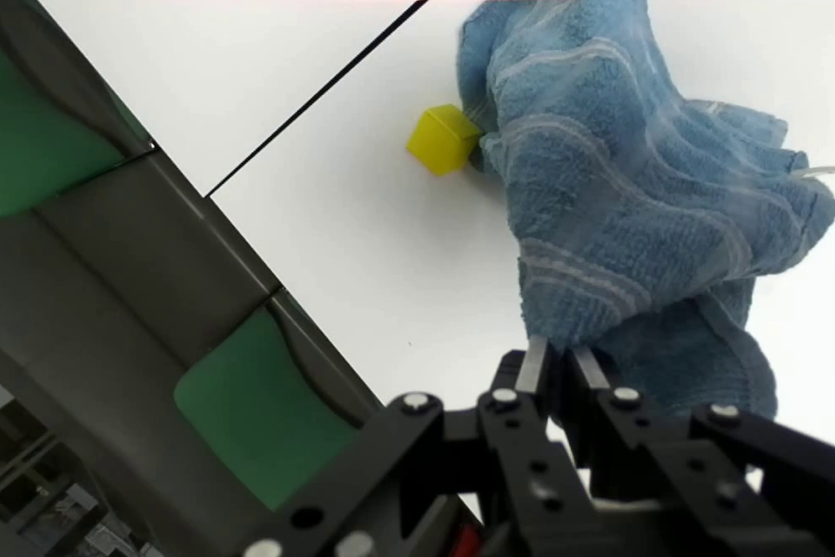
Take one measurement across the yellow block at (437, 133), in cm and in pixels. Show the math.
Real size ≈ 6.3 cm
Edge pixels: (421, 118), (466, 160)
Apparent size = √((466 - 421)² + (160 - 118)²) = 62 px
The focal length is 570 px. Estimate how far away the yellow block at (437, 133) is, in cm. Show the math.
Distance from the camera = focal length × real size / apparent size = 570 × 6.3 / 62 = 57.9 cm
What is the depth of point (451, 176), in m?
0.655
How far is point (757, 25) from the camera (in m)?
0.480
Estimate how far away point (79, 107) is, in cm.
117.4
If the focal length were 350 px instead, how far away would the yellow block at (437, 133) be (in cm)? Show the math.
Distance from the camera = focal length × real size / apparent size = 350 × 6.3 / 62 = 35.6 cm
